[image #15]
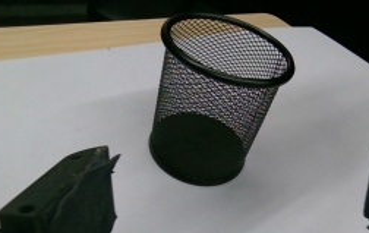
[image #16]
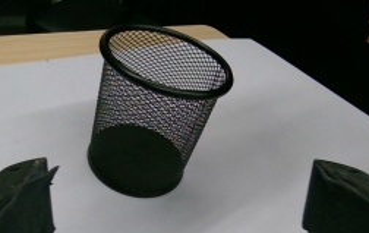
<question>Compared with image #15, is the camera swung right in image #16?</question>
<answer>yes</answer>
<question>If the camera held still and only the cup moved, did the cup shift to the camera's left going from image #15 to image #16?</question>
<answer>yes</answer>
